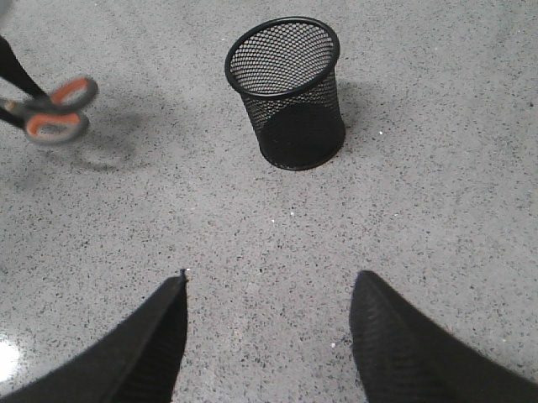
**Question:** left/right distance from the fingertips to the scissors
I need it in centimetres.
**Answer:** 20.0 centimetres to the left

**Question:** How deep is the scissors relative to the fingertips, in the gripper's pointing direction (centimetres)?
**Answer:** 29.2 centimetres

